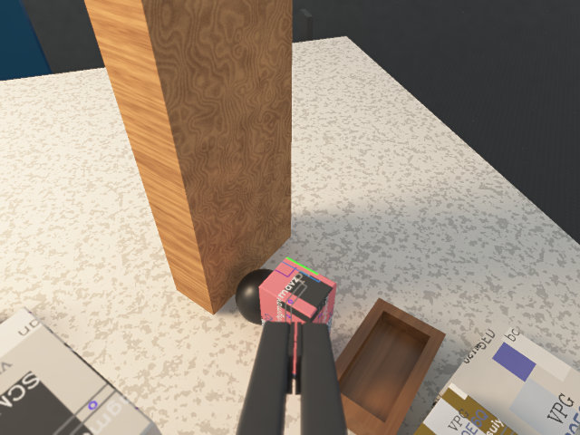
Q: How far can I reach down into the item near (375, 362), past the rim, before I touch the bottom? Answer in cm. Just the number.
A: 1.3
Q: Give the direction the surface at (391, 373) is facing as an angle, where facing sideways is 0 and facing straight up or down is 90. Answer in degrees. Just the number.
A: 90
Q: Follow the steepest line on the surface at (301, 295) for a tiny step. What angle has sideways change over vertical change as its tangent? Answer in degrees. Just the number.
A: 90
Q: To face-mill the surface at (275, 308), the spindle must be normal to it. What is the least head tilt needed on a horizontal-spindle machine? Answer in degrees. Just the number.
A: 0
